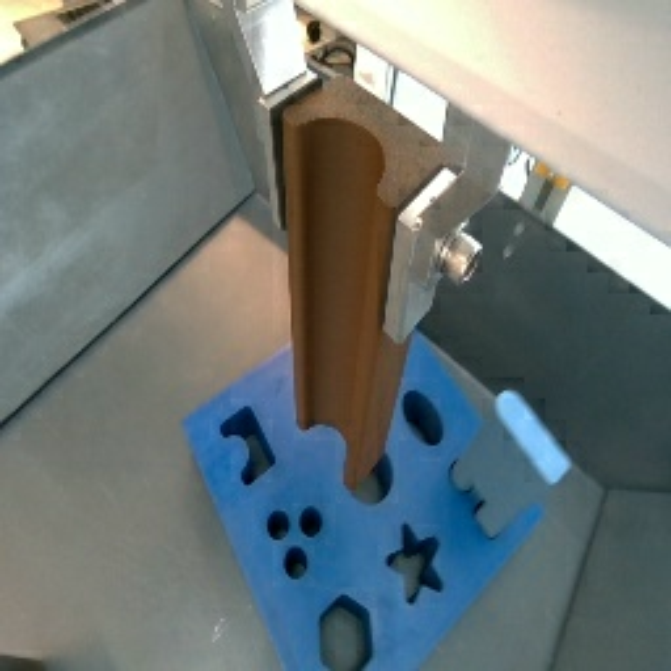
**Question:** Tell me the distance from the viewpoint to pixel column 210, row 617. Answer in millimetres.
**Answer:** 345

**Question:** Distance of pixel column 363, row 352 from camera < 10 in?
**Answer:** Yes

